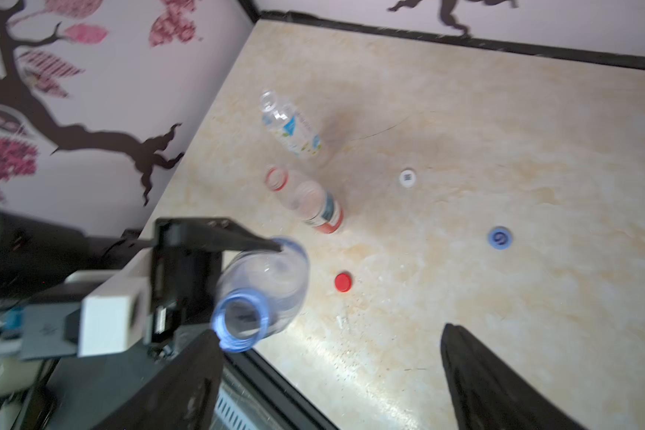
With pixel x growing to the right, is the gripper's x-coordinate smaller or larger than the taller white-green-labelled bottle at (x=283, y=119)'s in the camera image? Answer in JSON.
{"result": "larger"}
Scanning the photo from top to bottom, do you reach the red cap at (x=342, y=280) after the taller white-green-labelled bottle at (x=283, y=119)? Answer in JSON.
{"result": "yes"}
